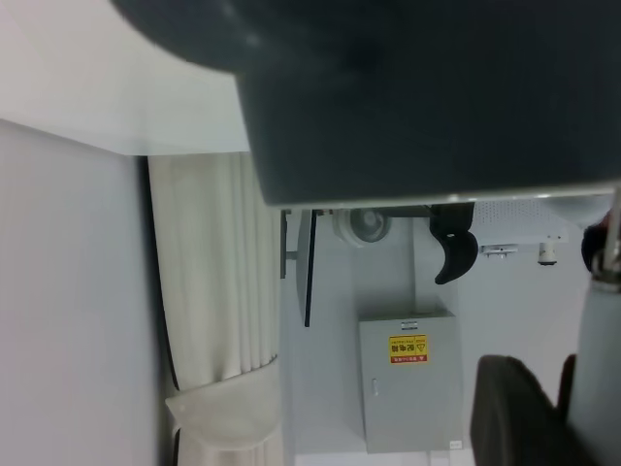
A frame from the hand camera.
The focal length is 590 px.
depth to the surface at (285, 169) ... 9 centimeters
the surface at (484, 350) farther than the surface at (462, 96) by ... 342 centimeters
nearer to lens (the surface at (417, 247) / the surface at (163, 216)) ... the surface at (163, 216)
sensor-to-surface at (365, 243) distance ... 336 centimeters
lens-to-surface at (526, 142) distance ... 8 centimeters
